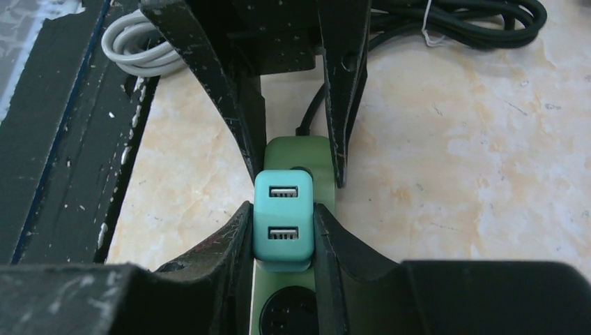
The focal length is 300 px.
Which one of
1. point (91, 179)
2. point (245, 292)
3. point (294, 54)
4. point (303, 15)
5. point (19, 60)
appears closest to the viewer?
point (245, 292)

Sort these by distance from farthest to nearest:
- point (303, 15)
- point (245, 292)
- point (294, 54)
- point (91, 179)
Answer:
point (91, 179)
point (294, 54)
point (303, 15)
point (245, 292)

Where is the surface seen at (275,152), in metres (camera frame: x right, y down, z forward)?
(-0.013, -0.011, 0.193)

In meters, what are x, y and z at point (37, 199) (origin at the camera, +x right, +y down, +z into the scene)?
(-0.204, 0.023, 0.236)

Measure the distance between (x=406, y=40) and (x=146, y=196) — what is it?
24.1 centimetres

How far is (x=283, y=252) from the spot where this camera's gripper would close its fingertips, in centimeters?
3.1

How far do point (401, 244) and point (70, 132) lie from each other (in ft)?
0.911

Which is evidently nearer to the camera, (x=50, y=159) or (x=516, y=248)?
(x=516, y=248)

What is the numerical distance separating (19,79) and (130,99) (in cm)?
10.5

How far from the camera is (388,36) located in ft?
0.781

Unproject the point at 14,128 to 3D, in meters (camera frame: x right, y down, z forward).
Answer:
(-0.236, -0.034, 0.250)

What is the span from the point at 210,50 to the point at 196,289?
114 millimetres

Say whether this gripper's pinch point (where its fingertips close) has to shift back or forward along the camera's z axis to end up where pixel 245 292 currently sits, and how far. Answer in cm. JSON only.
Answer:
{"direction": "back", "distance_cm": 3.2}

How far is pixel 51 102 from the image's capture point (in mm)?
254

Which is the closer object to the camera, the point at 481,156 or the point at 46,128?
the point at 481,156

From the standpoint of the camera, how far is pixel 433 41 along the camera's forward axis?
24.0cm

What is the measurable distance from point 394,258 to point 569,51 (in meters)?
0.209

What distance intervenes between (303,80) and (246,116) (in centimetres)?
9.2

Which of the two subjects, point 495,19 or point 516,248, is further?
point 495,19

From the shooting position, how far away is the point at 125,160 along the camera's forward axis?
0.241 metres

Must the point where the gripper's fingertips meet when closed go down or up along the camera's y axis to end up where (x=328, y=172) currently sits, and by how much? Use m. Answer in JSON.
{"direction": "up", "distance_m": 0.019}

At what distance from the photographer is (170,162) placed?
237 mm

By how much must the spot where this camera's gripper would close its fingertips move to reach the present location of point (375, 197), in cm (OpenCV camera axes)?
(6.1, -0.1, 6.7)

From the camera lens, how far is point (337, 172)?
178mm

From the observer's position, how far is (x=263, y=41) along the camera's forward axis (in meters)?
0.164

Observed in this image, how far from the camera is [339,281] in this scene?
0.083 metres

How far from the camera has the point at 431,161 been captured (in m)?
0.218
